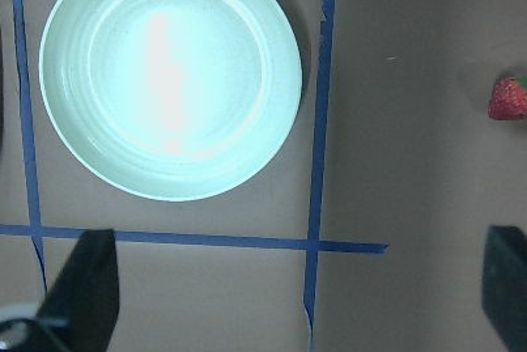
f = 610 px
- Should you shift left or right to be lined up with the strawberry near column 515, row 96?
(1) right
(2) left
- 1
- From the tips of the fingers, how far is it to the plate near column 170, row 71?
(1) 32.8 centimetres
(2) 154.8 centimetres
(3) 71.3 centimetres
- 1
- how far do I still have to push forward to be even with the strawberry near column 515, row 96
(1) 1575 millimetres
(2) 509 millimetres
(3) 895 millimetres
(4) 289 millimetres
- 4
